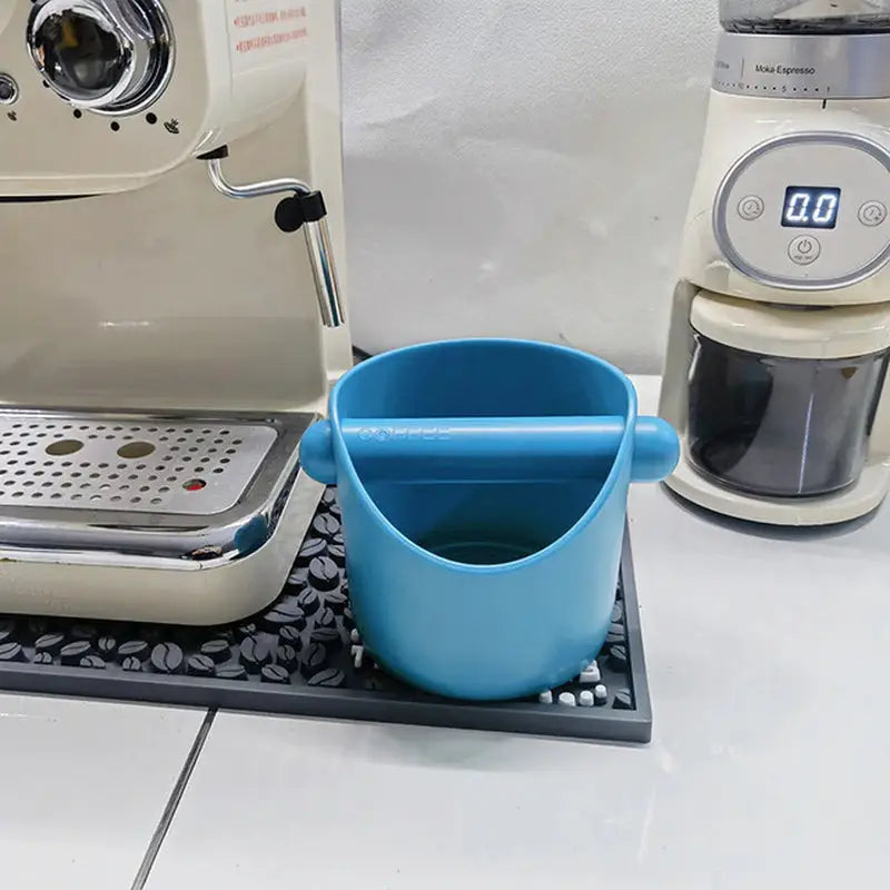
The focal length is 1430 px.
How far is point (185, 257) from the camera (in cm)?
75.0
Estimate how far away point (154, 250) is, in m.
0.751
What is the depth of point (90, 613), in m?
0.676
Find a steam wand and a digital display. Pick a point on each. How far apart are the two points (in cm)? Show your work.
Steam wand: at (290, 221), depth ≈ 68.8 cm
Digital display: at (811, 207), depth ≈ 70.5 cm
Offset across the image ≈ 25.5 cm
Depth offset = 70.5 - 68.8 = 1.7 cm
Total distance = √(offset across the image² + depth offset²) = √(25.5² + 1.7²) = 25.6 cm
